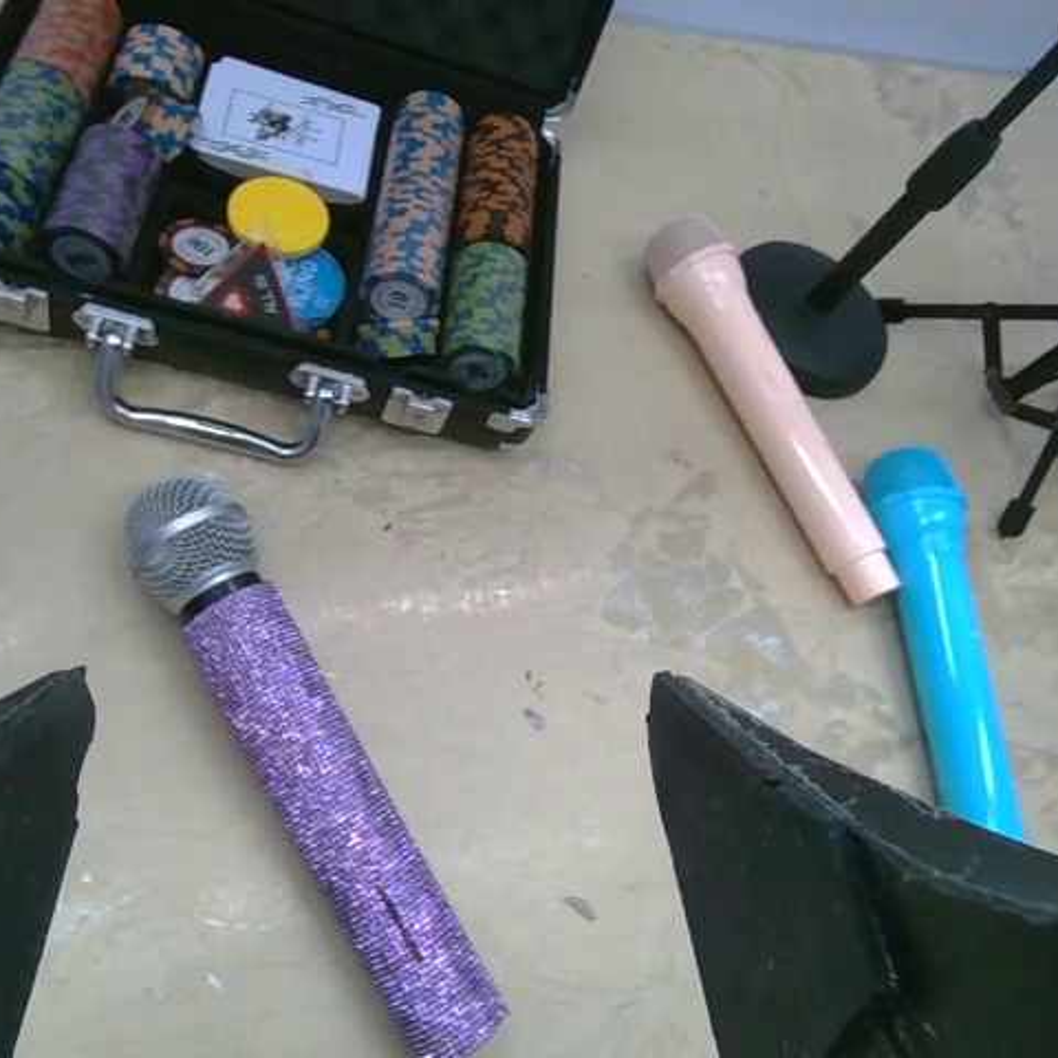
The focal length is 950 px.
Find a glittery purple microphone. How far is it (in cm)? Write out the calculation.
Pixel: (188, 523)
Edges: (267, 792), (358, 744)
Size in pixels = √((358 − 267)² + (792 − 744)²) = 103 px
Physical size ≈ 3.7 cm
Depth = focal length × physical size ÷ size in pixels = 950 × 3.7 ÷ 103 = 34.1 cm
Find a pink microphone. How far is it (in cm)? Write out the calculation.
Pixel: (699, 292)
Edges: (669, 223), (863, 601)
Size in pixels = √((863 − 669)² + (601 − 223)²) = 425 px
Physical size ≈ 23.1 cm
Depth = focal length × physical size ÷ size in pixels = 950 × 23.1 ÷ 425 = 51.6 cm
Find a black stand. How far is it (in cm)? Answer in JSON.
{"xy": [816, 309], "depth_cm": 56.2}
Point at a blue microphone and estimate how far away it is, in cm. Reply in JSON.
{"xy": [915, 497], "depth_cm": 48.2}
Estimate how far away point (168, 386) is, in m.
0.437
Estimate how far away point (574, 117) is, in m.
0.608
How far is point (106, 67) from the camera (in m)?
0.472
